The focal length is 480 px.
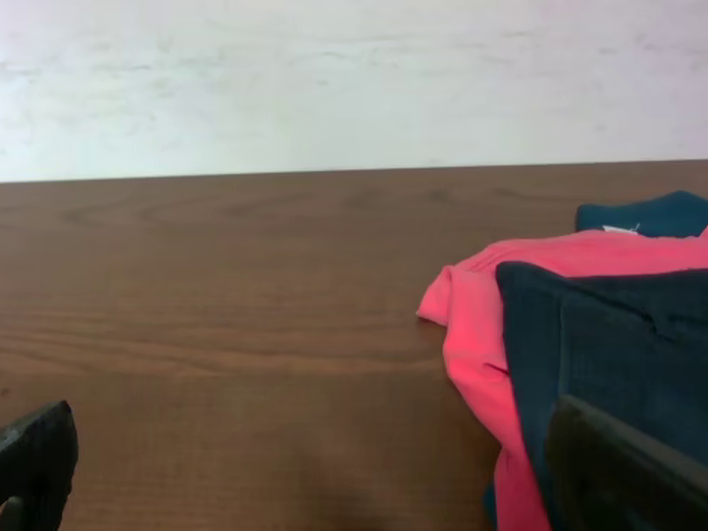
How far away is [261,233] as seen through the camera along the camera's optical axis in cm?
48.0

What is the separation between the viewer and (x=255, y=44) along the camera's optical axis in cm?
51.6

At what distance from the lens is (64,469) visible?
0.281 ft

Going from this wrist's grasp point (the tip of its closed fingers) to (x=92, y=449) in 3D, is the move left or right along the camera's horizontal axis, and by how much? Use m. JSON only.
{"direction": "left", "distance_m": 0.149}

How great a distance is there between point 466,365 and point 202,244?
11.32 inches

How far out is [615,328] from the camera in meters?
0.314

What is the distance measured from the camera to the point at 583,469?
0.282ft

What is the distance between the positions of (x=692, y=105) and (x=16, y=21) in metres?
0.767

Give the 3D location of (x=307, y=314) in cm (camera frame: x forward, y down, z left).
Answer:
(37.9, 3.9, 3.8)

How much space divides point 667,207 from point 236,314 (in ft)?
1.394

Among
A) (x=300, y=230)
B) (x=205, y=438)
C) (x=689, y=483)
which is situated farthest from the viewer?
(x=300, y=230)

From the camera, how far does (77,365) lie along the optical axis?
0.332 m

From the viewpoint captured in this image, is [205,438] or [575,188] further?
[575,188]

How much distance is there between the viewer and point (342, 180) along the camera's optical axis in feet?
1.901

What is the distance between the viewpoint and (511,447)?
25.1cm

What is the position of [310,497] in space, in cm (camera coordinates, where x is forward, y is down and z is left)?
(25.5, 12.5, 2.4)

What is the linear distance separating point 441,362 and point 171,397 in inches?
7.28

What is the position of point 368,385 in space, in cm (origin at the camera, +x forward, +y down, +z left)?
(32.0, 8.0, -0.8)

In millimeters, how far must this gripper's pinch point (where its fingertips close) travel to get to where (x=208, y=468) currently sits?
205

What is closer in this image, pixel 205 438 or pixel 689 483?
pixel 689 483

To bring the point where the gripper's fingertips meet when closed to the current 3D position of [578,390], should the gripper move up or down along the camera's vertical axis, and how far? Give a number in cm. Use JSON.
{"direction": "down", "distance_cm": 3.0}

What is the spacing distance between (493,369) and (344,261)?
18.9 cm

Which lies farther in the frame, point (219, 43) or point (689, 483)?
point (219, 43)

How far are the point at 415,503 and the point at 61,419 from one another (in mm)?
213

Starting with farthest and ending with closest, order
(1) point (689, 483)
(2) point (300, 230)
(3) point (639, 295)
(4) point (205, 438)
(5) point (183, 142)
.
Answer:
(5) point (183, 142) > (2) point (300, 230) > (3) point (639, 295) > (4) point (205, 438) > (1) point (689, 483)

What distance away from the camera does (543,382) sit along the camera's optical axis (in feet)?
0.873

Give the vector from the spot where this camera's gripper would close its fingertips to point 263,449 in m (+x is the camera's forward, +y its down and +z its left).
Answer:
(0.185, 0.074, 0.044)
